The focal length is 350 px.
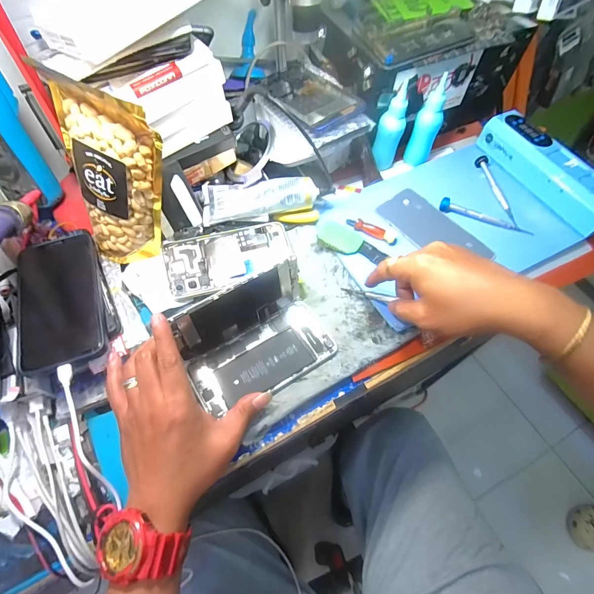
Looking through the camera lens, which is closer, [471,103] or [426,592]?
[426,592]

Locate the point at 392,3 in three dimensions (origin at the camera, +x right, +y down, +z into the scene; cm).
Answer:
(12.4, -38.6, 48.8)

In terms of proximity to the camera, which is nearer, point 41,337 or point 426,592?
point 41,337

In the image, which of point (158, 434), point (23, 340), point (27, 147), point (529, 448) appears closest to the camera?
point (158, 434)

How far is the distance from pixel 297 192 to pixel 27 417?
0.382 m

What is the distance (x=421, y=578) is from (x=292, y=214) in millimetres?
514

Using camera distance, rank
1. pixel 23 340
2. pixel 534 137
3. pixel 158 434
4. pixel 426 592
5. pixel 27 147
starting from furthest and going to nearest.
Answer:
pixel 534 137
pixel 426 592
pixel 27 147
pixel 23 340
pixel 158 434

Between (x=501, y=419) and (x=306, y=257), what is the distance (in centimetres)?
110.8

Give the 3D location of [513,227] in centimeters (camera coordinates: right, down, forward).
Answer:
(28.3, -9.0, 48.4)

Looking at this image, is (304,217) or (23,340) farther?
(304,217)

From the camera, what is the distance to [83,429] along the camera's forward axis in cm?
34.2

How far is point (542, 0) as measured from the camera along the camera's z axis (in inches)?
19.40

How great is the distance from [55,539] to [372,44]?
2.032ft

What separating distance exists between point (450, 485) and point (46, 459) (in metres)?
0.535

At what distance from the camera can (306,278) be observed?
17.35 inches

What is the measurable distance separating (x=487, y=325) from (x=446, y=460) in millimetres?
368

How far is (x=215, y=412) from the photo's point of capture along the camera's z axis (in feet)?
1.145

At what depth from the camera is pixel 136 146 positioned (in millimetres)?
329

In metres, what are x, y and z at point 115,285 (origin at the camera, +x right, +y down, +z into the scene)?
(-0.210, -0.013, 0.394)

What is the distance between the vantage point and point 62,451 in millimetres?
330

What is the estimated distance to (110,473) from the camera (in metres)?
0.325

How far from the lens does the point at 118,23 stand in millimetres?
345

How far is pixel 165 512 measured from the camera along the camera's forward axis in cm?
27.7
